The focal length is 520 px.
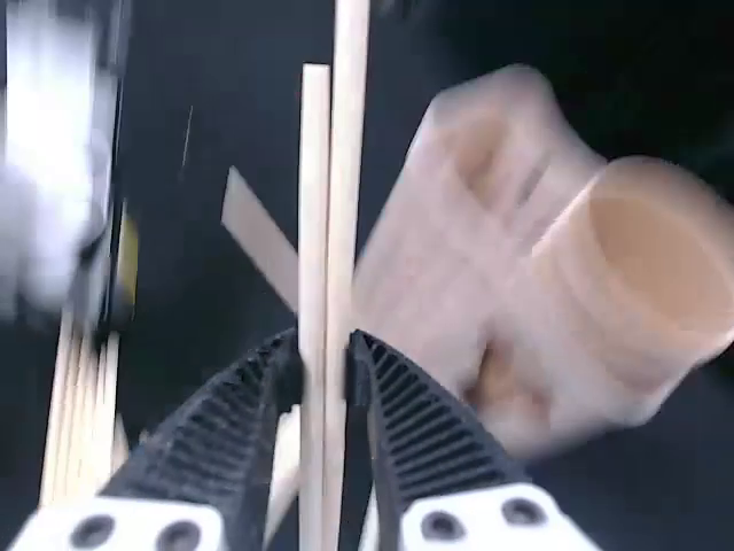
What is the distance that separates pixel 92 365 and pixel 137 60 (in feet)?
0.777

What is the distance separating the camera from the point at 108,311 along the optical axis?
30.7 cm

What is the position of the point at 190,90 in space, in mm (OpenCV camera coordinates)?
(-127, -134, 393)

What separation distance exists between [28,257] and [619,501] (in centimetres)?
39.7

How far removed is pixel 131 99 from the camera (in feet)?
1.240

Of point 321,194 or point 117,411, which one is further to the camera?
point 117,411

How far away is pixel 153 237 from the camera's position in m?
0.335

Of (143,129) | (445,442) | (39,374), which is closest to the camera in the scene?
(445,442)

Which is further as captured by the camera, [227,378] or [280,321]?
[280,321]

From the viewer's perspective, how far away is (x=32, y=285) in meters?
0.301

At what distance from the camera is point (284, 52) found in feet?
1.435

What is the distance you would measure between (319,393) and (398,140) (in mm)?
325

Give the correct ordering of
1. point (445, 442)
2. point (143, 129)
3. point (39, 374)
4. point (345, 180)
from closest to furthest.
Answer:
point (445, 442) → point (345, 180) → point (39, 374) → point (143, 129)

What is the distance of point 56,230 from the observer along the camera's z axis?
0.316 m

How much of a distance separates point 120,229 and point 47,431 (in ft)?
0.406

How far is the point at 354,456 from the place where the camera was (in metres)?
0.300

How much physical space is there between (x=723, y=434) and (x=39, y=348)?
1.511 ft

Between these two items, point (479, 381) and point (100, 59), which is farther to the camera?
point (100, 59)

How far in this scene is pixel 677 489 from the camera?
354mm

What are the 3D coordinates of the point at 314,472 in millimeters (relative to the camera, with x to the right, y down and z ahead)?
(-12, 55, 141)

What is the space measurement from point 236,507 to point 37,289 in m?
0.278

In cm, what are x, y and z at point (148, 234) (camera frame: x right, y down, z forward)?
(-13.6, -2.1, 33.5)

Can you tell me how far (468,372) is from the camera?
0.298 metres
